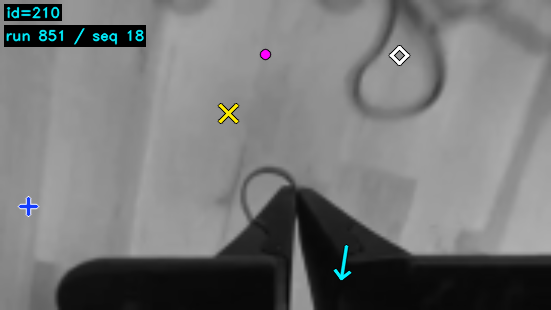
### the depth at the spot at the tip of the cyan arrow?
6.4 cm

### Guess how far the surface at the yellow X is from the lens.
13.1 cm

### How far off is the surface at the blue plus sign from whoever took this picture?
13.3 cm

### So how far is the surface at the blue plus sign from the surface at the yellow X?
10.6 cm

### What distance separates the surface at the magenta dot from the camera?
12.7 cm

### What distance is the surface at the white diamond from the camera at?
13.0 cm

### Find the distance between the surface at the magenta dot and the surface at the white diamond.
6.2 cm

